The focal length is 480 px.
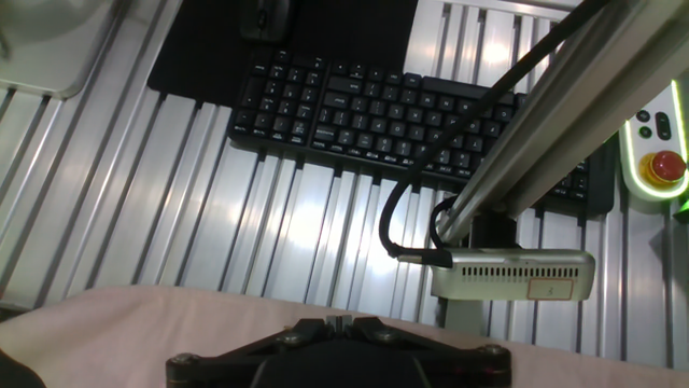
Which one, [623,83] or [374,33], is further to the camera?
[374,33]

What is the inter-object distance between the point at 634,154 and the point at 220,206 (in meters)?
0.401

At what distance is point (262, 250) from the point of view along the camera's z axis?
0.462 metres

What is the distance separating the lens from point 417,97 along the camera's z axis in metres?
0.495

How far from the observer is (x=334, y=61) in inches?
19.95

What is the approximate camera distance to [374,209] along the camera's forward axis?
47.7cm

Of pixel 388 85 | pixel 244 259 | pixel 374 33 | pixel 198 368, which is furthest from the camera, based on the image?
pixel 374 33

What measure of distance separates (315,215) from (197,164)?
0.433 ft

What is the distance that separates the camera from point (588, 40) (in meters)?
0.177

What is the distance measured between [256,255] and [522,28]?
0.383 meters

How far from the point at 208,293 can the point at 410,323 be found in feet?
0.605

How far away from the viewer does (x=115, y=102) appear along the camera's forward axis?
51.5cm

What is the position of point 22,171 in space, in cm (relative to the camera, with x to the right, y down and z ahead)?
(-32.4, -1.8, 48.6)

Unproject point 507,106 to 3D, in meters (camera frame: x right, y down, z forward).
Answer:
(0.163, -0.085, 0.496)

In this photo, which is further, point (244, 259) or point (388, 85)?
point (388, 85)

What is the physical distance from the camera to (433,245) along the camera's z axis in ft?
1.522

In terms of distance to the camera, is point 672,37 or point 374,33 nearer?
point 672,37

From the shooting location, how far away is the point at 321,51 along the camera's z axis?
53.4 centimetres

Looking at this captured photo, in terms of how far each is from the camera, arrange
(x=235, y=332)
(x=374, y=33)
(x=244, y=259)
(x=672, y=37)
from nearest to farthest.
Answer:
(x=672, y=37) < (x=235, y=332) < (x=244, y=259) < (x=374, y=33)

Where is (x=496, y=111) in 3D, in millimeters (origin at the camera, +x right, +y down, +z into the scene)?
(150, -78, 489)

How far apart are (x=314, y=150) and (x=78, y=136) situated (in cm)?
24.7

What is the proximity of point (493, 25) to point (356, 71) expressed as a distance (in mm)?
174

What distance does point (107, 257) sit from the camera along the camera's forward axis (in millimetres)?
459
